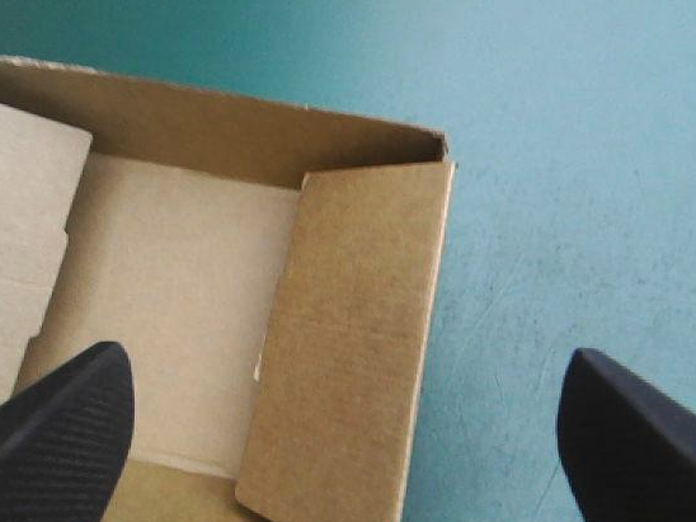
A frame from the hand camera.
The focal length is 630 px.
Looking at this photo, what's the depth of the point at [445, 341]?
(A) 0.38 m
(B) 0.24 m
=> (A)
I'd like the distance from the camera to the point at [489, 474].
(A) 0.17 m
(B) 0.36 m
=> (B)
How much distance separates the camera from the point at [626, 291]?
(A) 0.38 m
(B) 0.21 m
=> (A)
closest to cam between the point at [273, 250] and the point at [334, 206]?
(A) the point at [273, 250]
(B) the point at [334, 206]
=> (B)
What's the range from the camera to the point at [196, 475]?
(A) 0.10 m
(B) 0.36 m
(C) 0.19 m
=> (B)
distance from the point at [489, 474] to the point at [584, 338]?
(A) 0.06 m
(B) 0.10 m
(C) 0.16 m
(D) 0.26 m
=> (B)
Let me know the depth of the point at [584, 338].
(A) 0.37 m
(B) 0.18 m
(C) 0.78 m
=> (A)
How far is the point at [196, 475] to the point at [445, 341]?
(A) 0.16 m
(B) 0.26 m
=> (A)
